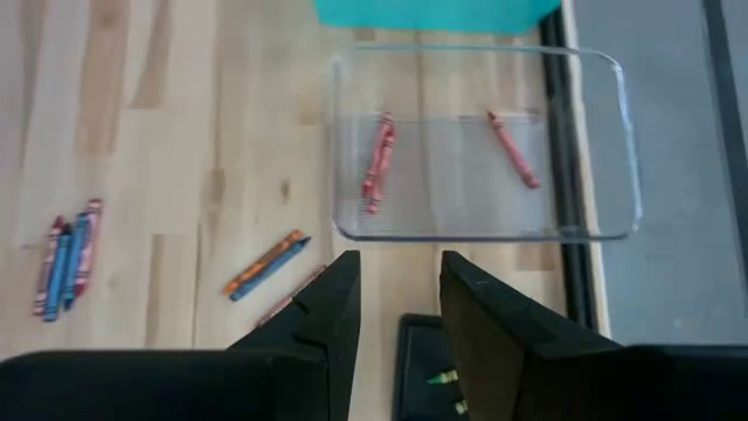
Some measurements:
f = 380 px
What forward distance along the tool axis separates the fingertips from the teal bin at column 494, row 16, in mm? Roughly 341 mm ahead of the tips.
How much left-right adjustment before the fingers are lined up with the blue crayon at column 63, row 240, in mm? For the blue crayon at column 63, row 240: 301 mm to the left.
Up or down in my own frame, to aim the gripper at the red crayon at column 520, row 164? In the end effector's frame, the vertical direction toward the red crayon at column 520, row 164 is down.
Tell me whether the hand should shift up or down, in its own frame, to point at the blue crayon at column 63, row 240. For pointing at the blue crayon at column 63, row 240, the required vertical shift in the gripper's own frame is down.
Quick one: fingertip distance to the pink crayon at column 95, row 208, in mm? It measures 375 mm.
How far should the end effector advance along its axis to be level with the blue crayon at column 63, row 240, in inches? I'd say 8.8 in.
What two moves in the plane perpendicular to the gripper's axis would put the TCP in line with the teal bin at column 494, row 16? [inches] Aligning the claw with the teal bin at column 494, row 16 in the tool frame takes 4.7 in to the right and 4.1 in up.
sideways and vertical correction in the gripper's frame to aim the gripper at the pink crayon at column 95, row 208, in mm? To center the pink crayon at column 95, row 208 on the tool axis, the gripper moves 276 mm to the left and 72 mm down.
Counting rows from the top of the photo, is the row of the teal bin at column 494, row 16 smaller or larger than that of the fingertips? The row number is smaller for the teal bin at column 494, row 16.
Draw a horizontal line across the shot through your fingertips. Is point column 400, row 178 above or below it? In the shot, point column 400, row 178 is above the fingertips.
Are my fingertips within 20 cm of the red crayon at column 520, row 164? no
